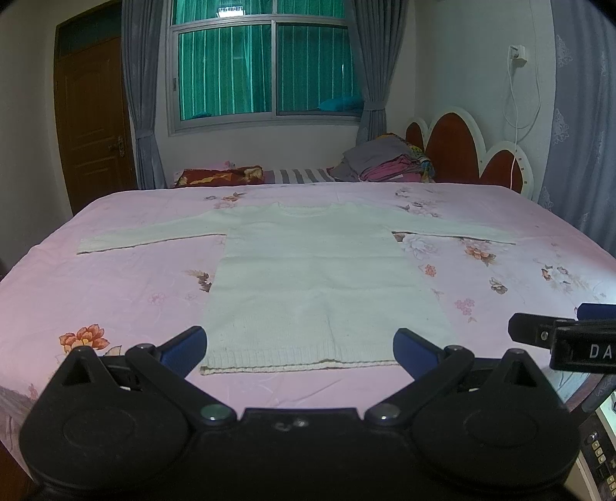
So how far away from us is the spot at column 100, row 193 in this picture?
Looks like 1.97 meters.
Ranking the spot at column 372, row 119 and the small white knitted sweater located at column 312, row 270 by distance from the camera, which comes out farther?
I'd go with the spot at column 372, row 119.
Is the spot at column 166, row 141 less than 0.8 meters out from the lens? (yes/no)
No.
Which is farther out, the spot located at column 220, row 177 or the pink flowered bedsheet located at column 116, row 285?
The spot located at column 220, row 177.
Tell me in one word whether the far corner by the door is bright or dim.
Dim
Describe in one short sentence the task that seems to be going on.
A garment laid out flat seems to be about to be folded.
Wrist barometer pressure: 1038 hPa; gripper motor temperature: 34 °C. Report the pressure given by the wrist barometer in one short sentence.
The wrist barometer reads 1038 hPa.
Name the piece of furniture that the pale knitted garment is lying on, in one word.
Bed
